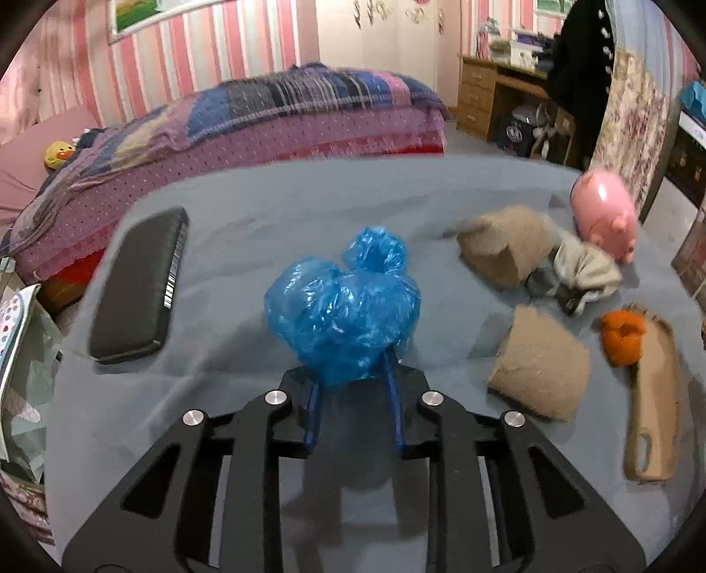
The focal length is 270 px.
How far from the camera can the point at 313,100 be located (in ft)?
2.61

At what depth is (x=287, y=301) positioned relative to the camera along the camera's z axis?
0.10 meters

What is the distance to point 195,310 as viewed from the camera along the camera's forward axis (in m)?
0.16

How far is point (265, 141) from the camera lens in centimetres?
81.2

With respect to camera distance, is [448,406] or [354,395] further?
[354,395]

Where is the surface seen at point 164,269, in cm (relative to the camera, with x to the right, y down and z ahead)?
(-14.2, -0.8, 17.1)

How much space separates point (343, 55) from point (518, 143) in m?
1.61

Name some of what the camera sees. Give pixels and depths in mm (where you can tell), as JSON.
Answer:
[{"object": "black case", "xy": [137, 287], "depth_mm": 160}, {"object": "grey table", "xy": [273, 212], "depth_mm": 224}, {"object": "orange peel", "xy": [622, 335]}, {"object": "grey cloth", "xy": [582, 269], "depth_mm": 149}, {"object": "pink piggy bank", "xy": [604, 212]}, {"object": "crumpled blue plastic bag", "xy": [344, 318], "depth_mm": 97}]

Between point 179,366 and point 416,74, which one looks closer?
point 179,366

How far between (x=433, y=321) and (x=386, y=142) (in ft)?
3.38

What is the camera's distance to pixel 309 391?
84 mm

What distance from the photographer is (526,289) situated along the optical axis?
16.9 cm

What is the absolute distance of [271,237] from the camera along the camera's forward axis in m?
0.20

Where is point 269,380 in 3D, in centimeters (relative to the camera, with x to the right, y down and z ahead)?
(-4.4, 5.3, 13.2)

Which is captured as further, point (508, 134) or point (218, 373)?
point (508, 134)

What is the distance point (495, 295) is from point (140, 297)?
251 mm

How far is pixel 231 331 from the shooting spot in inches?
5.96

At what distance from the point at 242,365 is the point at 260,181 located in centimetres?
20.0
